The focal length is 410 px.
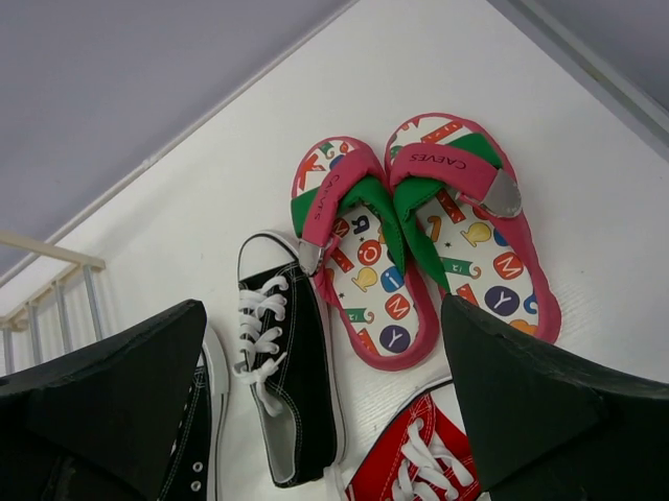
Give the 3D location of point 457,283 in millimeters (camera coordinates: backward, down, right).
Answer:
(-347, 25, 102)

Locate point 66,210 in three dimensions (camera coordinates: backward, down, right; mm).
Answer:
(-630, -67, -416)

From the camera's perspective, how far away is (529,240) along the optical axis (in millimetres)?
342

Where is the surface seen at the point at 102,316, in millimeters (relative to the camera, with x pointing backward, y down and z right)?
(-567, 88, -323)

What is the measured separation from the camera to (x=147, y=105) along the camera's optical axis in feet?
1.79

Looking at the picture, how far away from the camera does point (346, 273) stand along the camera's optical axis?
15.60 inches

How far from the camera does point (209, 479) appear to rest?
422 millimetres

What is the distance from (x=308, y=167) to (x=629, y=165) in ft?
0.99

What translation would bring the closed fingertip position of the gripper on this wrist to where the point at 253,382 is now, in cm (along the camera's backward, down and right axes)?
(-19.8, 8.9, -6.5)

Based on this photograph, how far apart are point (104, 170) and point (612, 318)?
649 mm

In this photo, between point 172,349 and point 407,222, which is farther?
point 407,222

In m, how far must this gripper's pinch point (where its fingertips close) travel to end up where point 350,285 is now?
0.24

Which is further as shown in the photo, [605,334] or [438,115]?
[438,115]

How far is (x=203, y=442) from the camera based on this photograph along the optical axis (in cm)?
41.1

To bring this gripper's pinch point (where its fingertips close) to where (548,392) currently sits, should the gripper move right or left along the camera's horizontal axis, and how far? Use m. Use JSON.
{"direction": "right", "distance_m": 0.044}

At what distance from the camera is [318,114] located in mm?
511

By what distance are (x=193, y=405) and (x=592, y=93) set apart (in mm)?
499

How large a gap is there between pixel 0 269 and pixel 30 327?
0.429 ft

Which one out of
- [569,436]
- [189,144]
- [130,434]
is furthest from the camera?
[189,144]

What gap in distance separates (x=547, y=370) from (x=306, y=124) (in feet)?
1.57

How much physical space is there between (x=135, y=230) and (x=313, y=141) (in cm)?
29.4

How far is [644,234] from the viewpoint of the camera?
1.103 feet

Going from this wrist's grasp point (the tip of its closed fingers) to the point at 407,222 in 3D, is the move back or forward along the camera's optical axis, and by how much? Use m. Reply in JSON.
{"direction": "forward", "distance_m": 0.198}

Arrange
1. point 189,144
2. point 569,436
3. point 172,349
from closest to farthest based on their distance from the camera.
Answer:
point 569,436 → point 172,349 → point 189,144

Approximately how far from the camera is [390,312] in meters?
0.37

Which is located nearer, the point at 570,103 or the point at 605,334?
the point at 605,334

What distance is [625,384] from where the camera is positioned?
0.232 ft
